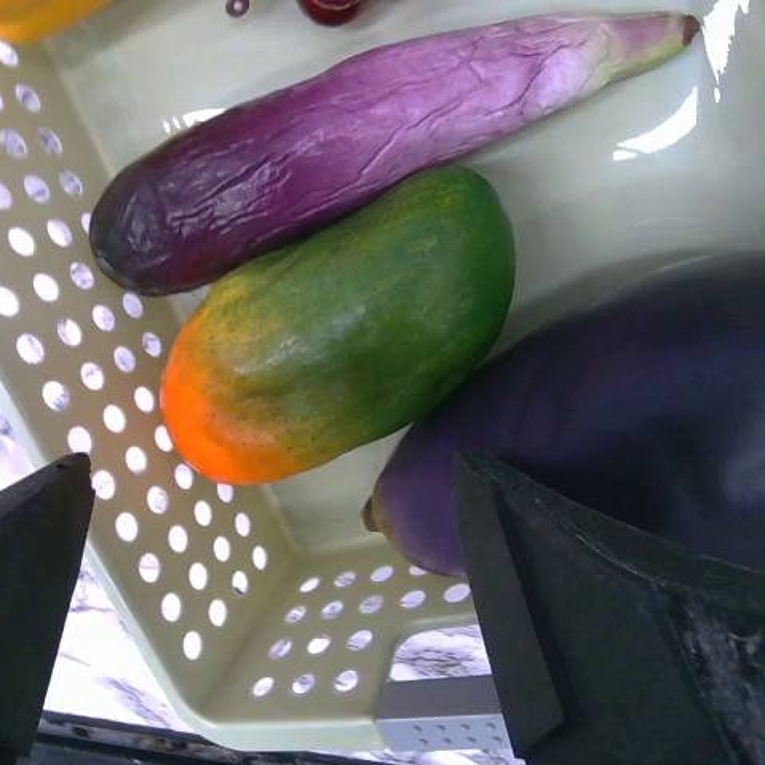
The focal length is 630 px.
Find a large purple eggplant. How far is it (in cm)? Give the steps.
Location: (270, 171)
Edge pixels: (356, 56), (412, 172)
Apparent size = √((412 − 356)² + (172 − 56)²) = 129 px
Physical size ≈ 3.1 cm
Depth = focal length × physical size ÷ apparent size = 630 × 3.1 ÷ 129 = 15.1 cm
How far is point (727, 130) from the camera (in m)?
0.158
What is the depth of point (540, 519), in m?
0.099
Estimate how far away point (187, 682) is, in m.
0.191
